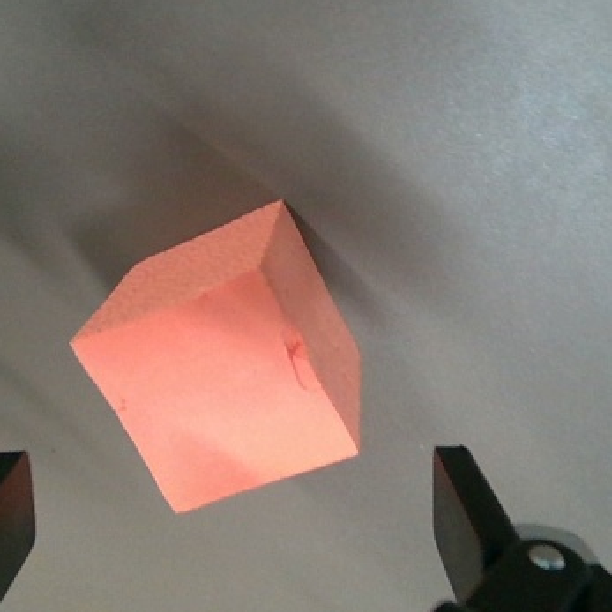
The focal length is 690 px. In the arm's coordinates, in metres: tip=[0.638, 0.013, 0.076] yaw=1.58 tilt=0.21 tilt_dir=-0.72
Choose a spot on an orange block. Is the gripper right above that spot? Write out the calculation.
Orange block: pixel (223, 355)
Where the gripper would land: (245, 432)
Error right in the picture ≈ -0.005 m
Error up in the picture ≈ 0.022 m
Picture right, in the arm's axes = (cos(yaw), sin(yaw)) = (cos(1.58), sin(1.58)) = (-0.009, 1.000)
Picture up, in the arm's axes = (-sin(yaw), cos(yaw)) = (-1.000, -0.009)
Move = error right × picture right + error up × picture up = -0.005 × (-0.009, 1.000) + 0.022 × (-1.000, -0.009) = (-0.022, -0.005) m
Goal = tip + move = (0.638, 0.013) + (-0.022, -0.005) = (0.616, 0.008) m
Distance to move = √((-0.022)² + (-0.005)²) = 0.023 m
Lined up (within 0.02 m)? 0.023 ≥ 0.02, so no
